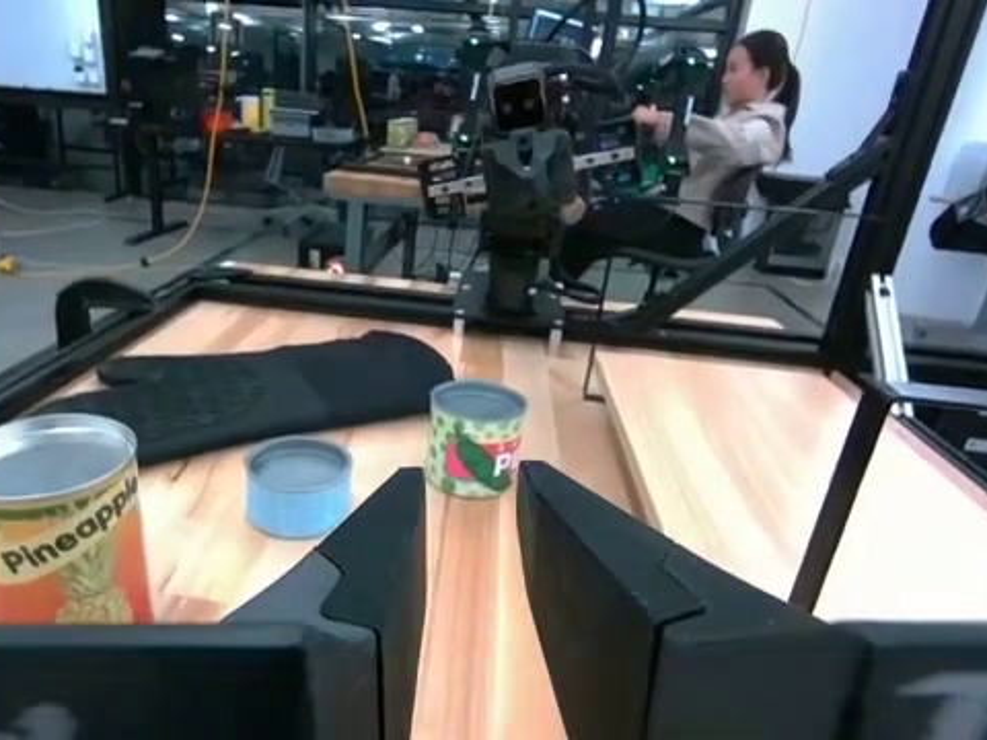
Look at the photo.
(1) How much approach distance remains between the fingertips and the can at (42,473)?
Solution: Estimated 13.0cm.
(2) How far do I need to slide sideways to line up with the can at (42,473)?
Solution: 15.2cm left to line up with the can at (42,473).
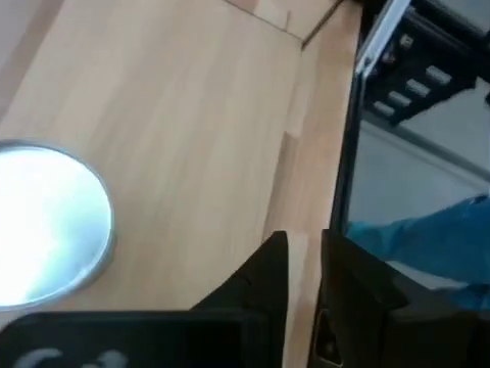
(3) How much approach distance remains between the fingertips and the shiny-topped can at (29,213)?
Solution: Estimated 2.1cm.
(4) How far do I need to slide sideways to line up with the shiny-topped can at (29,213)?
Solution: 10.7cm left to line up with the shiny-topped can at (29,213).
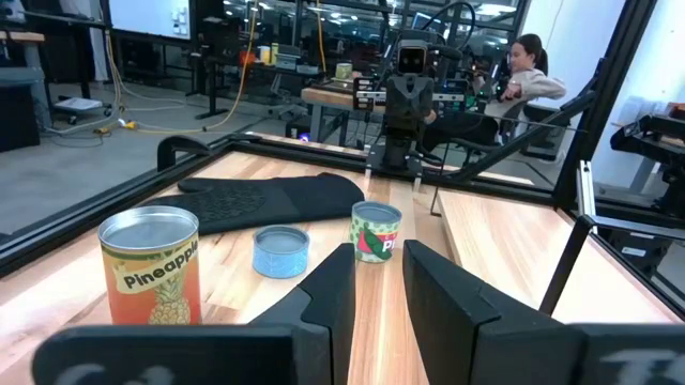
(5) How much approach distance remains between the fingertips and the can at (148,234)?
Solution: Estimated 13.3cm.
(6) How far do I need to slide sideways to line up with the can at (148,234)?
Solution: 15.7cm left to line up with the can at (148,234).
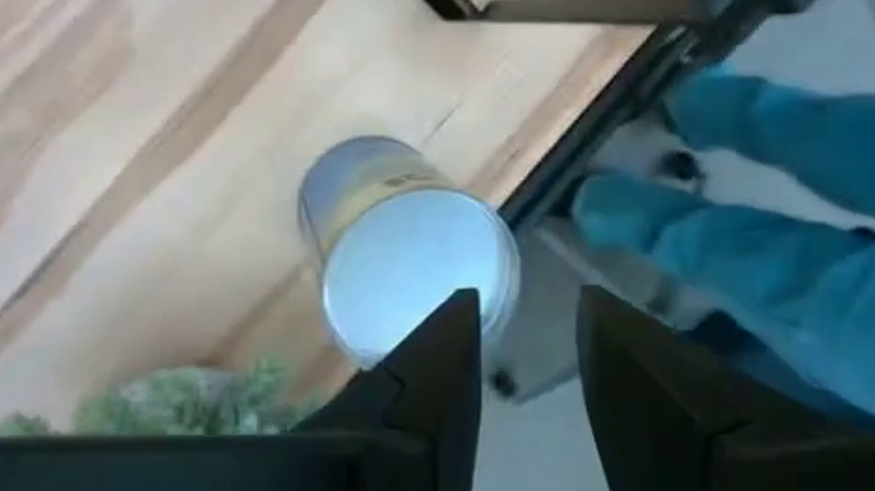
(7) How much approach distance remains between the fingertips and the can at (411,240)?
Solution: Estimated 8.5cm.
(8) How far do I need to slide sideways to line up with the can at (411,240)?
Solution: 3.0cm left to line up with the can at (411,240).
